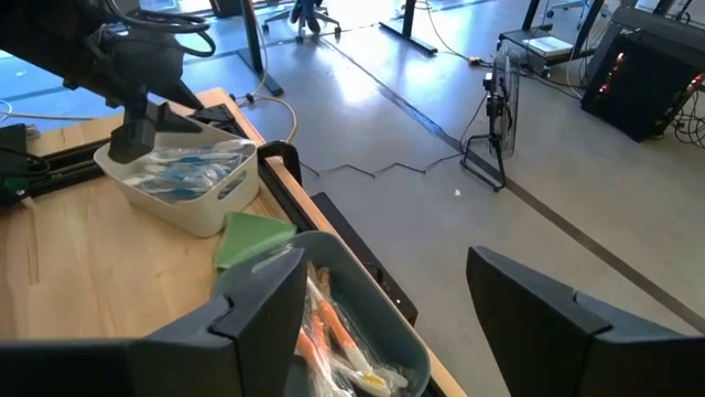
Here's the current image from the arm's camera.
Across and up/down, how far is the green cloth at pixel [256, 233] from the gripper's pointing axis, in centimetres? Left by 15.1 centimetres, down by 15.7 centimetres
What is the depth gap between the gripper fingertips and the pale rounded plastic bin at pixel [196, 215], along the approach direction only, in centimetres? 32.3 centimetres
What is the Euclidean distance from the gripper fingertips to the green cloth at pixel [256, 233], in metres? 0.402 metres
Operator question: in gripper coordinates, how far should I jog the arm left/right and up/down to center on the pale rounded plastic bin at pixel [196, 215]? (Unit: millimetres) Left by 220 millimetres, down by 125 millimetres
